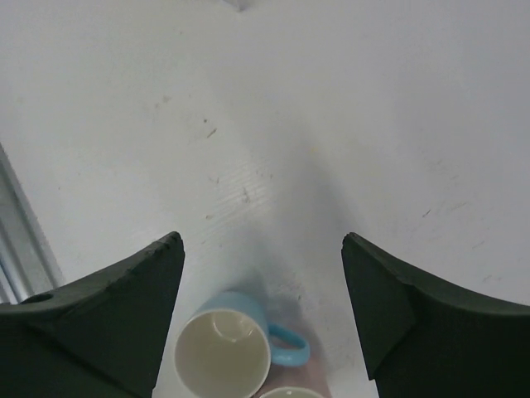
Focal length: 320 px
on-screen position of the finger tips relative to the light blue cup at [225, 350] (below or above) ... above
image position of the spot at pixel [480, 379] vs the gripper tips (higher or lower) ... lower
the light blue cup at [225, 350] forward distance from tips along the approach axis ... 1.4 cm
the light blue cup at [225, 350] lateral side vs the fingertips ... left
